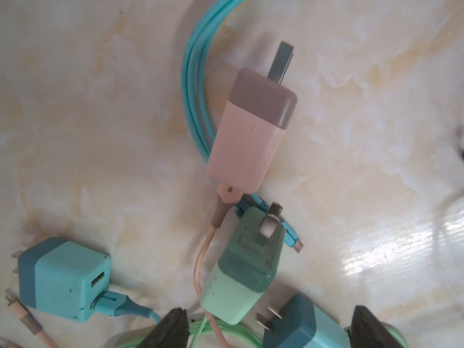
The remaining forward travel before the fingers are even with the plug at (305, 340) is 2.8 cm.
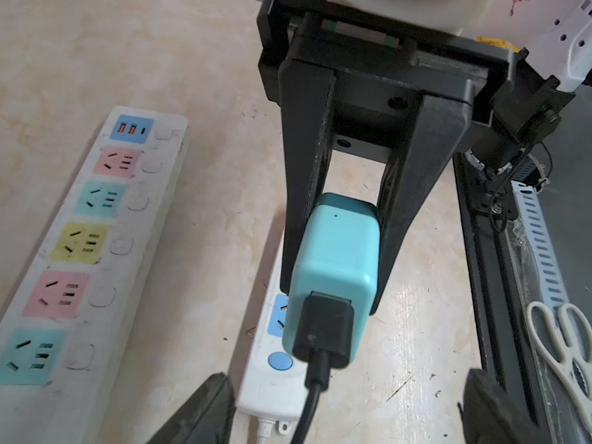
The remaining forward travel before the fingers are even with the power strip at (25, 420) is 7.3 cm.
